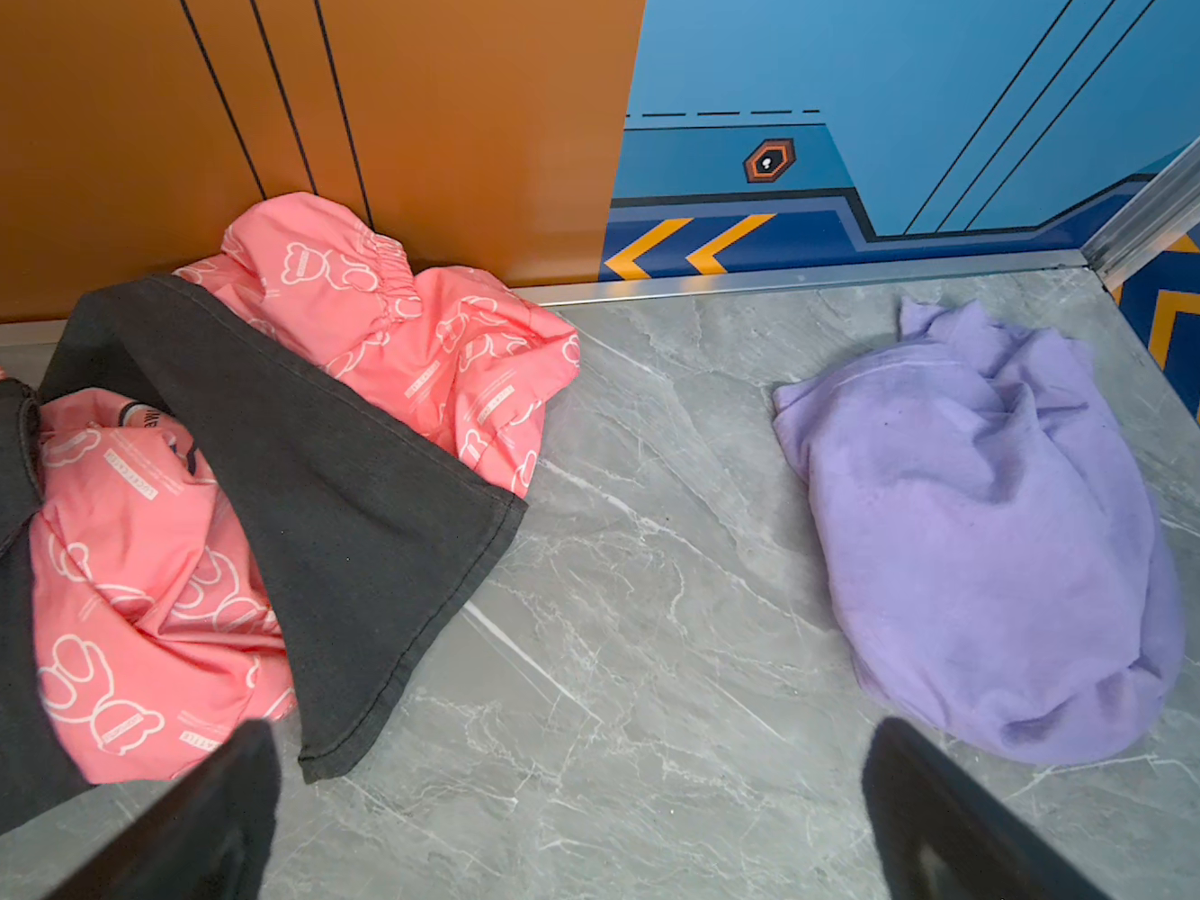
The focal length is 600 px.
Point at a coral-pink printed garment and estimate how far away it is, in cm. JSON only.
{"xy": [451, 355], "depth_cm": 46.6}
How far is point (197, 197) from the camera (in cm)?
45.3
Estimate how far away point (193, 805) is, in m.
0.072
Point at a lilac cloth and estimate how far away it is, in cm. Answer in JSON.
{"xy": [985, 508], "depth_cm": 50.5}
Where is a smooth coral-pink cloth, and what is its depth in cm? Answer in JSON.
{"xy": [157, 632], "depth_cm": 32.0}
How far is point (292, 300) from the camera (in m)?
0.427
